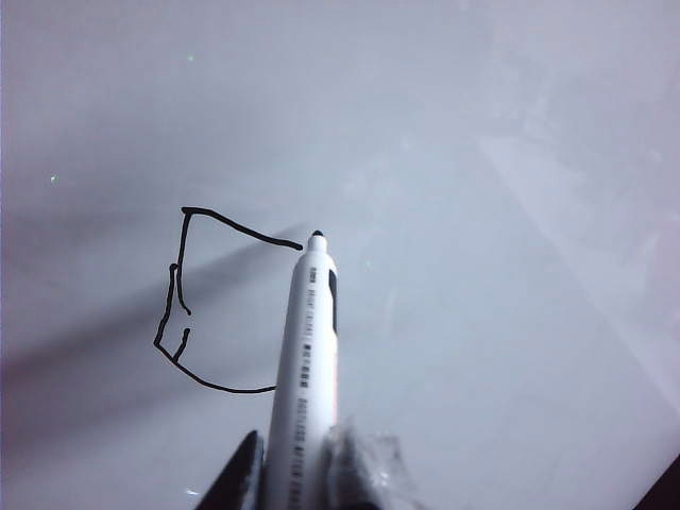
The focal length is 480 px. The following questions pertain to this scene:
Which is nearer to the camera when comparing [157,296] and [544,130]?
[544,130]

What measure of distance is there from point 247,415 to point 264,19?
194 millimetres

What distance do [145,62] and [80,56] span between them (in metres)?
0.025

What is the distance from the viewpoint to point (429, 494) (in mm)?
277

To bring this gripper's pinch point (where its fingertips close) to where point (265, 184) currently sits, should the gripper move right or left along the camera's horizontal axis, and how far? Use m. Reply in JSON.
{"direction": "left", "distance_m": 0.025}

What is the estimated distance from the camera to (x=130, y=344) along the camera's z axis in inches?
9.72

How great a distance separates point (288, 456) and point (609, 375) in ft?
0.642

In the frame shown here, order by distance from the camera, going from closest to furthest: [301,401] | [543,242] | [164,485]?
[301,401] → [543,242] → [164,485]

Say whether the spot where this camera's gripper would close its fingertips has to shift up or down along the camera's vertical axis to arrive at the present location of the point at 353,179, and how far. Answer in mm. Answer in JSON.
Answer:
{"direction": "up", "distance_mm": 68}

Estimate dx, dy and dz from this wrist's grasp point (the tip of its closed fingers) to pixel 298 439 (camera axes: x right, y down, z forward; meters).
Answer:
(-0.001, 0.002, 0.006)

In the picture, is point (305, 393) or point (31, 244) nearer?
point (305, 393)

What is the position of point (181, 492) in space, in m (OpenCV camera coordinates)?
(-0.100, 0.145, 0.295)

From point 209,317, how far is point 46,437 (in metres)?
0.144

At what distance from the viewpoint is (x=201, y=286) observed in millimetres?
227

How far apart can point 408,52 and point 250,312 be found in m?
0.134

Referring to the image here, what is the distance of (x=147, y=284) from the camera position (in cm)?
22.9

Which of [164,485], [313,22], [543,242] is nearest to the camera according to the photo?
[313,22]

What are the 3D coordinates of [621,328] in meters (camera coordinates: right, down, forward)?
(0.127, 0.035, 0.224)

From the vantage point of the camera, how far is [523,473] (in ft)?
0.863

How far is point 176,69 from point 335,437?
152 millimetres

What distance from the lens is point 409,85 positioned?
0.183m

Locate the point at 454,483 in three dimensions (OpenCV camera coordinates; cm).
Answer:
(6.0, 12.9, 27.1)

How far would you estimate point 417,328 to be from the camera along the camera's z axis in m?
0.228

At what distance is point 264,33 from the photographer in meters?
0.179

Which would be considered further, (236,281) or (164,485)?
(164,485)

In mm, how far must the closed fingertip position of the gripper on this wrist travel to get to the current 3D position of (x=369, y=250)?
125

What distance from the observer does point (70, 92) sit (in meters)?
0.193
